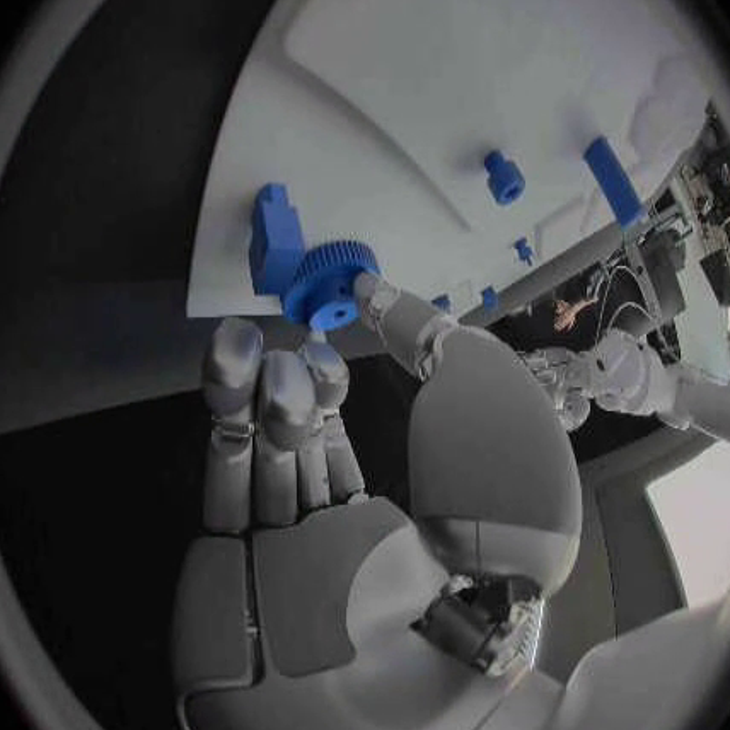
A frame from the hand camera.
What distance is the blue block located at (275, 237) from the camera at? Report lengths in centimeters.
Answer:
6.1 cm
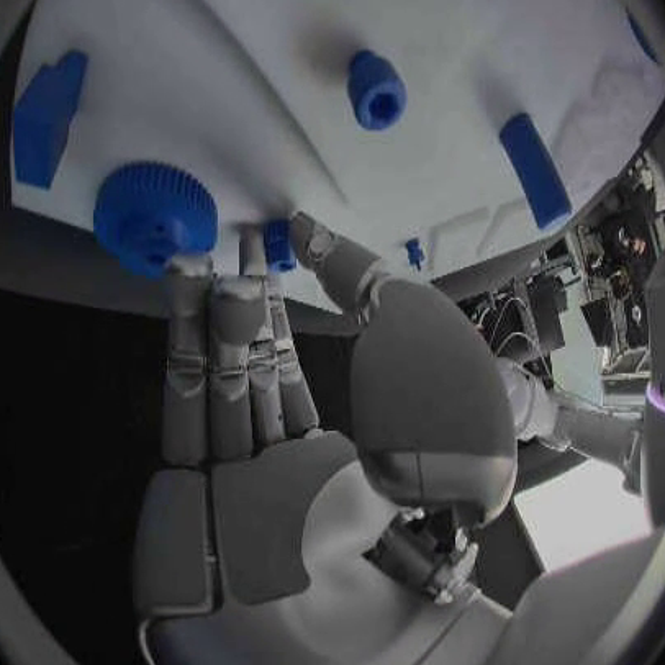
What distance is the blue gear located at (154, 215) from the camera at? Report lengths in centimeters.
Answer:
6.7 cm
